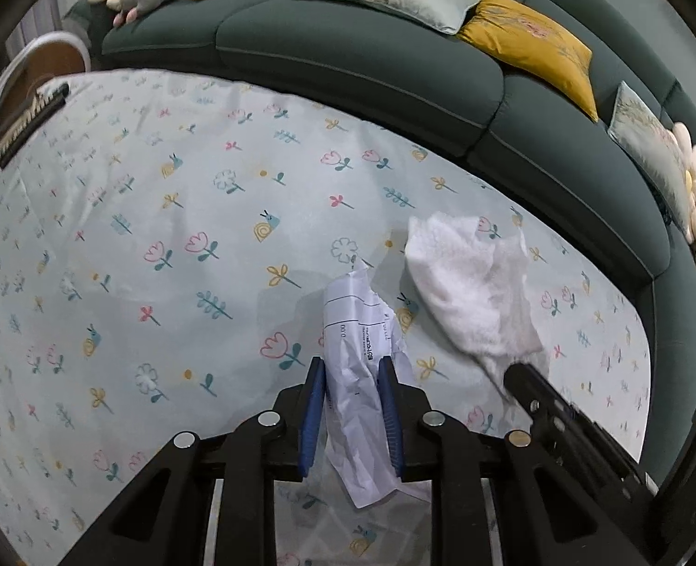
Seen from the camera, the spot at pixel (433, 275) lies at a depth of 14.9 cm.
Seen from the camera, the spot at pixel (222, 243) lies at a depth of 15.6 cm.
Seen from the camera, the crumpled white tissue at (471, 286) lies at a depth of 16.0 cm.
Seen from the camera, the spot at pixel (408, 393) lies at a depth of 9.0 cm.
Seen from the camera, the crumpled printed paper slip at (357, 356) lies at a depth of 11.5 cm.
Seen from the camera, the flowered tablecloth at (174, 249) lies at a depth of 14.9 cm.
